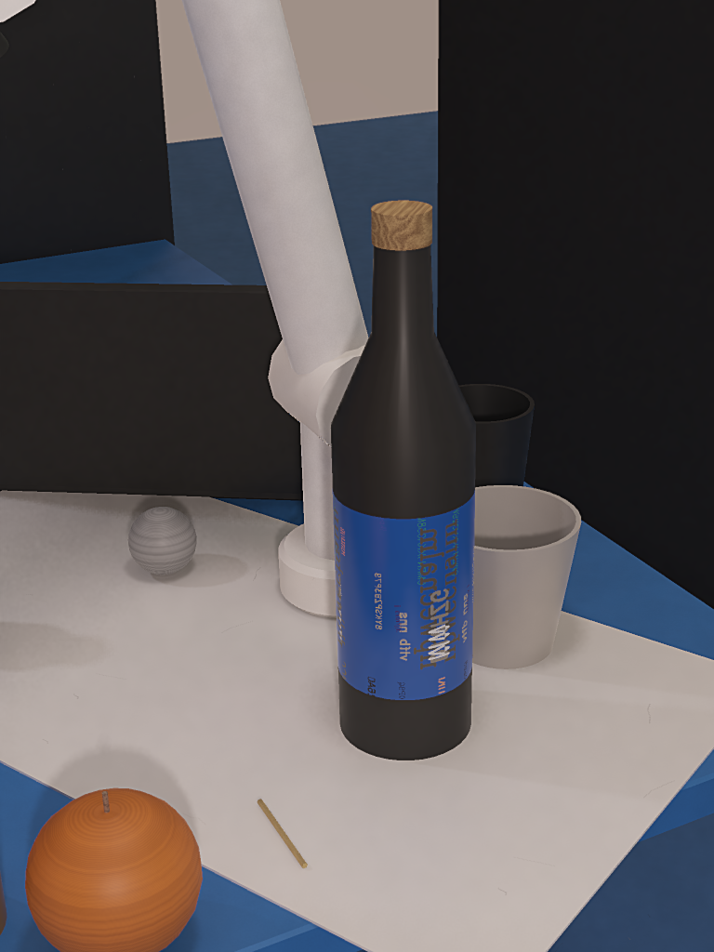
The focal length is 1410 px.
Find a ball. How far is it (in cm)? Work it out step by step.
Pixel: (162, 540)
Edge pixels: (128, 540), (196, 540)
Span in the image = 196 − 128 = 68 px
Actual span ≈ 4.6 cm
Distance from the camera = focal length × actual span / span in the image = 1410 × 4.6 / 68 = 95.4 cm
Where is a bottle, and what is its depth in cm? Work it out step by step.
Pixel: (403, 514)
Edge pixels: (403, 201), (403, 760)
Span in the image = 760 − 201 = 559 px
Actual span ≈ 30.5 cm
Distance from the camera = focal length × actual span / span in the image = 1410 × 30.5 / 559 = 76.9 cm
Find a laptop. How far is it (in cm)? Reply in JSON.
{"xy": [143, 391], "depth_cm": 101.4}
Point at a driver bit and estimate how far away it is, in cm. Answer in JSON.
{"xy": [283, 834], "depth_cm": 72.2}
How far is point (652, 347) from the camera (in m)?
2.06
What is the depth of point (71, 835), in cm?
62.4
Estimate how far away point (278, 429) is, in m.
1.03
